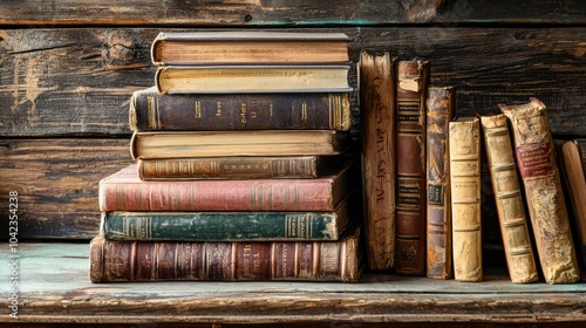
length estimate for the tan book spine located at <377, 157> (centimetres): 20.4
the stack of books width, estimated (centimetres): 26.2
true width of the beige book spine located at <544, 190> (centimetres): 3.3
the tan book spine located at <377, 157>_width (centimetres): 2.9
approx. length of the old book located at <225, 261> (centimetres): 25.1
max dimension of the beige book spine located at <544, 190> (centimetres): 16.7
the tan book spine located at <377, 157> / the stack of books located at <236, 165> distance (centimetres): 13.8
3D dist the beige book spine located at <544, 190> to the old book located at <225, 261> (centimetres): 30.1
